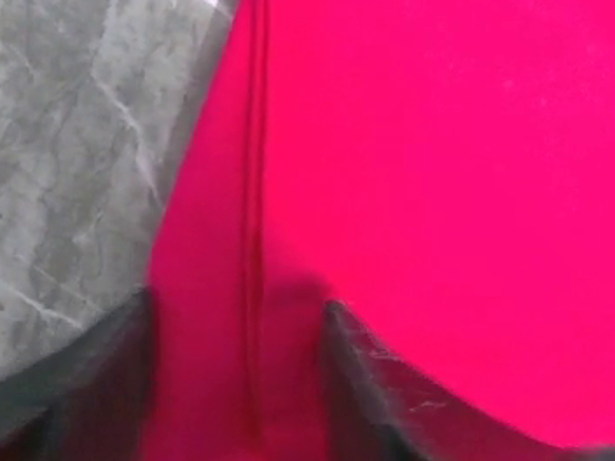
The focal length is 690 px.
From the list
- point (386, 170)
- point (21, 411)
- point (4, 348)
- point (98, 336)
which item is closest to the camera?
point (21, 411)

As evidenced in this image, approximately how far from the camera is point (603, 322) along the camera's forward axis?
190mm

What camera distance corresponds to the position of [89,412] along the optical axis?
0.104m

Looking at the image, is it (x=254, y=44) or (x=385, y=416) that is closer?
(x=385, y=416)

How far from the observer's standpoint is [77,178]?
14.5 cm

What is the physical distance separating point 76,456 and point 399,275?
93 millimetres

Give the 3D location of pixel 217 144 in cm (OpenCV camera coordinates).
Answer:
(-2.0, -1.9, 15.2)

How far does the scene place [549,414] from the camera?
18.8 centimetres

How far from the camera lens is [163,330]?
150 mm

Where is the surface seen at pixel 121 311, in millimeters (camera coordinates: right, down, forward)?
(-37, 16, 133)

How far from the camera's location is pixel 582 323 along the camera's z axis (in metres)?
0.188

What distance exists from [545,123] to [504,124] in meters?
0.012

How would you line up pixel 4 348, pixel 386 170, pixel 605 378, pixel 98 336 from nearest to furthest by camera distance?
pixel 98 336, pixel 4 348, pixel 386 170, pixel 605 378

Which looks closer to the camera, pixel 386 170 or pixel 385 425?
pixel 385 425

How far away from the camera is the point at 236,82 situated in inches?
6.02

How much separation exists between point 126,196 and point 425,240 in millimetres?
73

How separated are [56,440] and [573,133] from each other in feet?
0.489

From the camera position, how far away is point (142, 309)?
139mm

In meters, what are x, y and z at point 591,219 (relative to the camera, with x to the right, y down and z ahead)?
(0.075, -0.003, 0.187)

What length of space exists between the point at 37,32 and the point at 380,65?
7.7 cm

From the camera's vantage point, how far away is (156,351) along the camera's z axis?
0.489 feet

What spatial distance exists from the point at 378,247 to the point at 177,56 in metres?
0.065
